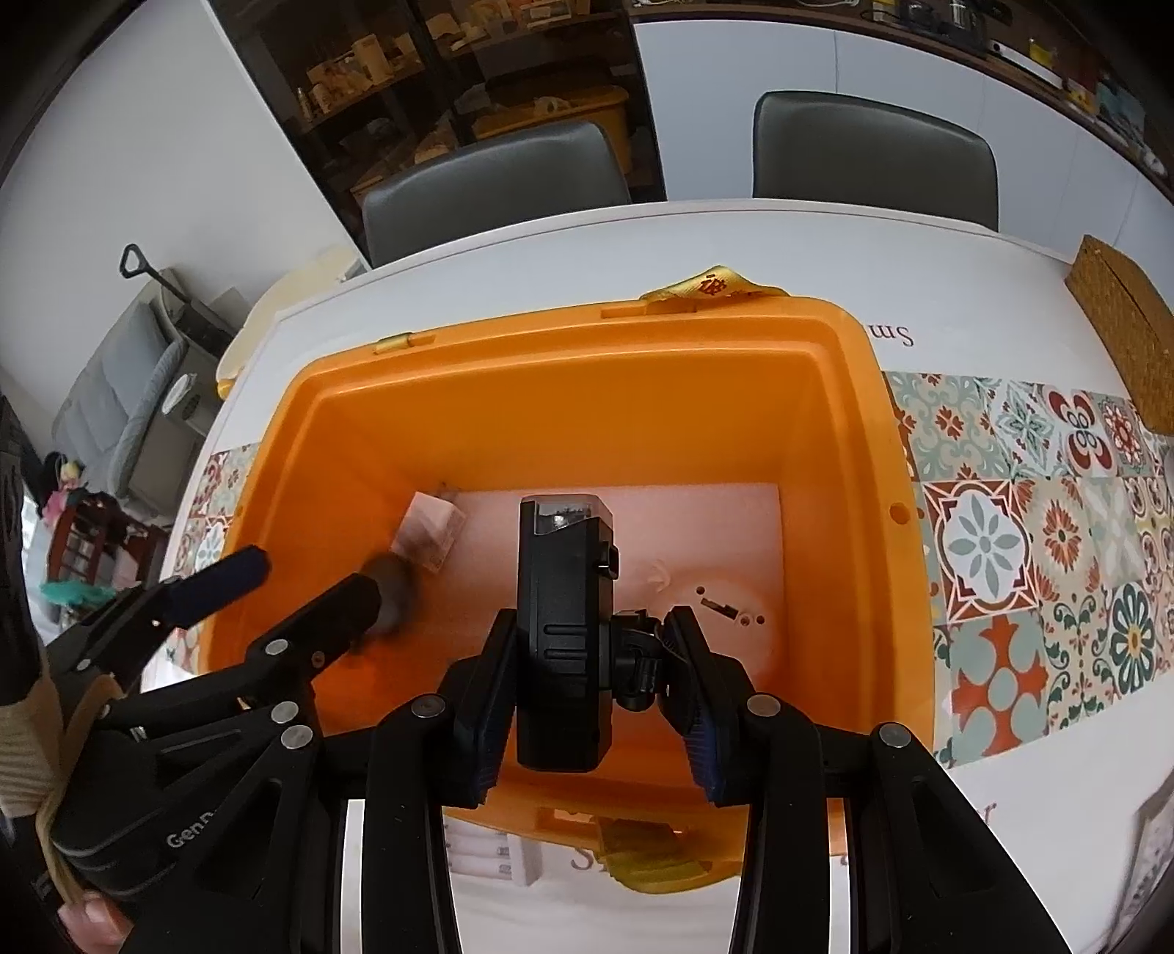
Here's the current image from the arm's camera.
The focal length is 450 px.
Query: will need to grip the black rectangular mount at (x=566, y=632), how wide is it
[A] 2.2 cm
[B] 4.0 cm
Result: [A]
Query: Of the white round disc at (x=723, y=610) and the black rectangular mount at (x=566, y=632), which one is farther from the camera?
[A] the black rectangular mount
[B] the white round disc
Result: [B]
